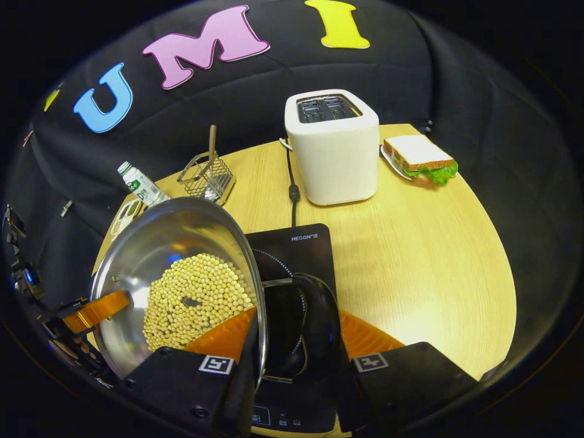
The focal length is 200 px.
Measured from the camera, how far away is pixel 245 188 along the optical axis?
1.389ft

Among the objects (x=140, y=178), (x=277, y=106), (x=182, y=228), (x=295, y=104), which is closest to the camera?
(x=182, y=228)

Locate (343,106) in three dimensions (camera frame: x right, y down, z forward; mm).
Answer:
(89, -220, 275)

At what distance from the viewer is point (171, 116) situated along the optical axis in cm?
52.1

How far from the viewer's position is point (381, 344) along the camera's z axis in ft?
0.234

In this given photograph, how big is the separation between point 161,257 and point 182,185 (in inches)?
15.53

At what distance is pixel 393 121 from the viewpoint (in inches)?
23.16

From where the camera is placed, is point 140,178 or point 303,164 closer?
point 303,164

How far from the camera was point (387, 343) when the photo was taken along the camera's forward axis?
7.1 centimetres

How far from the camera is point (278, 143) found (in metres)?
0.518

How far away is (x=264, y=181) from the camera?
421mm

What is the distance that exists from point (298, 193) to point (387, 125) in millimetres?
367

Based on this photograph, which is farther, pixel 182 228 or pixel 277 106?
pixel 277 106

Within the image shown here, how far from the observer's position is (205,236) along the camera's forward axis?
19.7cm

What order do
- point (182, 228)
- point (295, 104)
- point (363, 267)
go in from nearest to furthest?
point (182, 228) → point (363, 267) → point (295, 104)

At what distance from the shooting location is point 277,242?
0.258 m

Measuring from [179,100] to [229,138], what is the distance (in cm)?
26.5

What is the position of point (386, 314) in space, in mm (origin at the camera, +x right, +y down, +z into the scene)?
(119, 135, 195)

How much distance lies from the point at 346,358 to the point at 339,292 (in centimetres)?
17.7

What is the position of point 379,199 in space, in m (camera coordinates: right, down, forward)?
(0.148, -0.038, 0.307)

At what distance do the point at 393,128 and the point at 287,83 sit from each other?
353mm

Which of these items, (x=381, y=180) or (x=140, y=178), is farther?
(x=140, y=178)

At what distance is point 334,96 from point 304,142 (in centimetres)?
18.4
